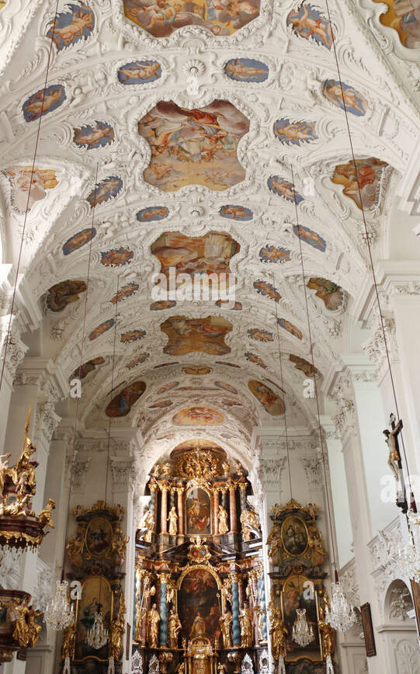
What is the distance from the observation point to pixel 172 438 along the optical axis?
29.3 m

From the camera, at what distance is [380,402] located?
1630 cm

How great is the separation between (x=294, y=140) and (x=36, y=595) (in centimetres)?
1143

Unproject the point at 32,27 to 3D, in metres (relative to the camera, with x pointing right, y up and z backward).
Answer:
(-2.50, 4.35, -9.81)

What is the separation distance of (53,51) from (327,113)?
4411 mm

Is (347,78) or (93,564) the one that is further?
(93,564)

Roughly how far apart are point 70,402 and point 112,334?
2.72 meters

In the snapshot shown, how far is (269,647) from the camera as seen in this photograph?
20.9m

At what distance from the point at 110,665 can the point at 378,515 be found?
30.7 feet

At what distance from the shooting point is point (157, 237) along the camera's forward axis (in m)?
15.8

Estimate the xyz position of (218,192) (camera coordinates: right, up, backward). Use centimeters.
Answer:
(17, 297, -1442)

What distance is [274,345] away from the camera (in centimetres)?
1999

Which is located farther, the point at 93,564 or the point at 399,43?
the point at 93,564

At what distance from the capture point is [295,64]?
1093cm

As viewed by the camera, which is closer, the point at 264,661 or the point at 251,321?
the point at 251,321

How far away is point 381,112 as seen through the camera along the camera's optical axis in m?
10.6

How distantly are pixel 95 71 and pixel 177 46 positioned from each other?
52.5 inches

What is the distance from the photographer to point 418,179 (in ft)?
33.6

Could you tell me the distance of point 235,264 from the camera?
666 inches

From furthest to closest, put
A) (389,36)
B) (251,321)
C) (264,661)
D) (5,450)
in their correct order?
(264,661) > (251,321) > (5,450) > (389,36)

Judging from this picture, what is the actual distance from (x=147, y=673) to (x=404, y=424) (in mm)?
19806

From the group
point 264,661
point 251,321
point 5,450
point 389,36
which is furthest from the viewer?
point 264,661

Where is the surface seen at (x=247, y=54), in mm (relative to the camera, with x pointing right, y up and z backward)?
(579, 4402, -10963)
